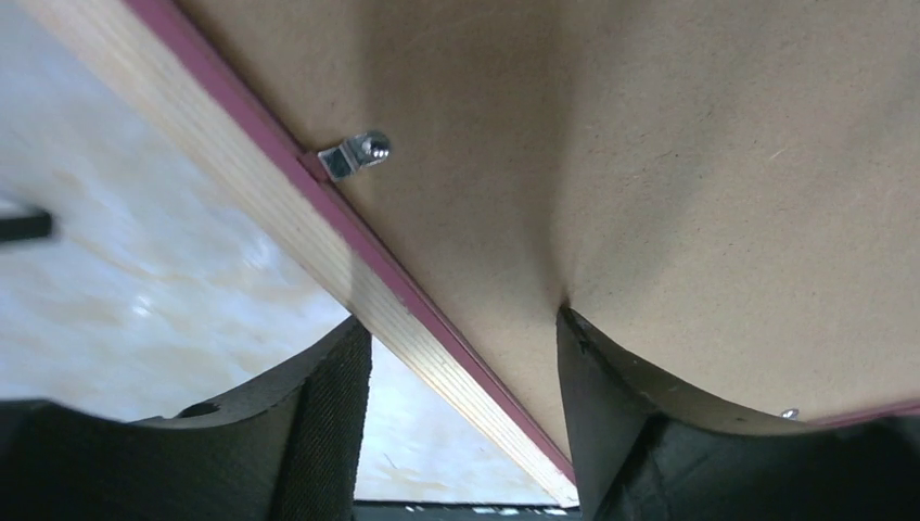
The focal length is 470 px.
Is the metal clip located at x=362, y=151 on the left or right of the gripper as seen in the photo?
Left.
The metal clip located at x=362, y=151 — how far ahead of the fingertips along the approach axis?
Around 10 millimetres.
